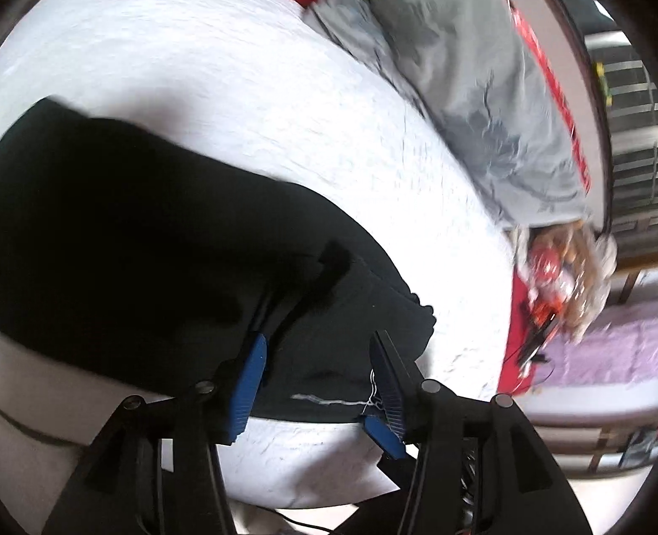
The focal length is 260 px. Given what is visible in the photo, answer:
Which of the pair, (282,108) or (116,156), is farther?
(282,108)

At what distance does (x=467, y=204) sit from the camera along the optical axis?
1.297ft

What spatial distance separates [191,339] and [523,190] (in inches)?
21.57

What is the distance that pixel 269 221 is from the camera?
148mm

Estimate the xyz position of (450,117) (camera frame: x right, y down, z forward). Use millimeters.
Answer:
(198, -241, 330)

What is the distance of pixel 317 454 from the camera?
0.605 ft

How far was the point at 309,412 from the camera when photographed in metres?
0.163

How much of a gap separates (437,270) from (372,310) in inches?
6.01

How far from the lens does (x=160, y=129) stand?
121 millimetres

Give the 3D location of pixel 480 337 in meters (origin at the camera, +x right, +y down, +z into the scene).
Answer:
(0.267, 0.121, 0.384)

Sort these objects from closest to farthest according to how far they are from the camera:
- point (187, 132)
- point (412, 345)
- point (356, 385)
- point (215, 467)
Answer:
1. point (215, 467)
2. point (187, 132)
3. point (356, 385)
4. point (412, 345)

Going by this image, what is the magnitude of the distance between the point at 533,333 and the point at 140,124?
98.3 cm

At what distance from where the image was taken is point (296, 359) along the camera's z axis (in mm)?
154

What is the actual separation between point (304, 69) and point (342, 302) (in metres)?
0.227

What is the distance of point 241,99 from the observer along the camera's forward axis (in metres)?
0.159

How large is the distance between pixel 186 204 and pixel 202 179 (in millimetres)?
18

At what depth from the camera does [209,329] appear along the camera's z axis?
0.420 ft

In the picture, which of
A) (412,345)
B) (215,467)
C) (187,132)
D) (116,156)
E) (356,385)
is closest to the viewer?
(215,467)

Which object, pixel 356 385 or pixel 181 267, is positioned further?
pixel 356 385

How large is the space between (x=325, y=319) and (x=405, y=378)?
0.284ft

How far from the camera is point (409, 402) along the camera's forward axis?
7.2 centimetres

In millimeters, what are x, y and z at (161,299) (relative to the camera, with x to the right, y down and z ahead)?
(-87, 17, 113)

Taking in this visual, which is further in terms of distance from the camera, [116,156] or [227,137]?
[227,137]
